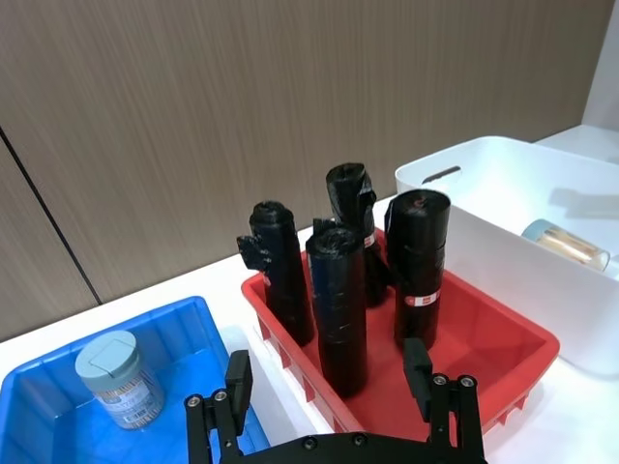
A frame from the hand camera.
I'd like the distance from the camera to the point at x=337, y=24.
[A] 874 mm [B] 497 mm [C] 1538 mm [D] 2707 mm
[B] 497 mm
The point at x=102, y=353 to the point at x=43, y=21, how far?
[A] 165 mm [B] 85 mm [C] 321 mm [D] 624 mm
[C] 321 mm
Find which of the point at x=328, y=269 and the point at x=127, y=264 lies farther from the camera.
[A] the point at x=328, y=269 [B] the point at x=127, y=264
[B] the point at x=127, y=264
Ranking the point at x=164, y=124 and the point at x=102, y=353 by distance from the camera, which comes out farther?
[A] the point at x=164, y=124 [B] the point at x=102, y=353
[A] the point at x=164, y=124
